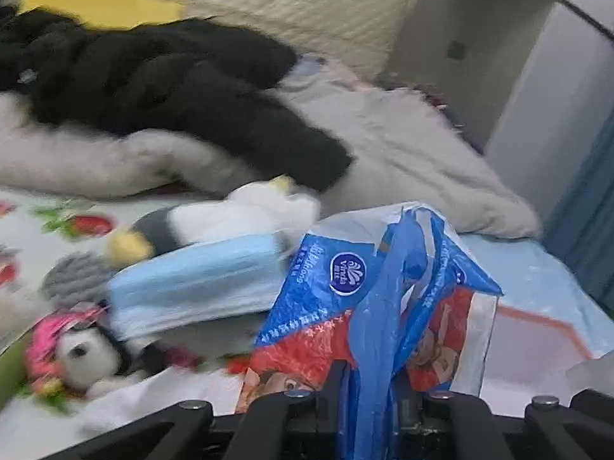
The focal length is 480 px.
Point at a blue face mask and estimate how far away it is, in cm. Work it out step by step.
Location: (235, 277)
Edge pixels: (188, 246), (203, 320)
Apparent size = √((203 − 188)² + (320 − 246)²) = 76 px
Physical size ≈ 7.5 cm
Depth = focal length × physical size ÷ apparent size = 480 × 7.5 ÷ 76 = 47.4 cm
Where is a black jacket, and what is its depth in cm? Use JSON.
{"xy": [196, 76], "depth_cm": 68.3}
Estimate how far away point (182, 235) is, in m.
0.507
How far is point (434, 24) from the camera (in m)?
2.076
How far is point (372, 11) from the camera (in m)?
1.911
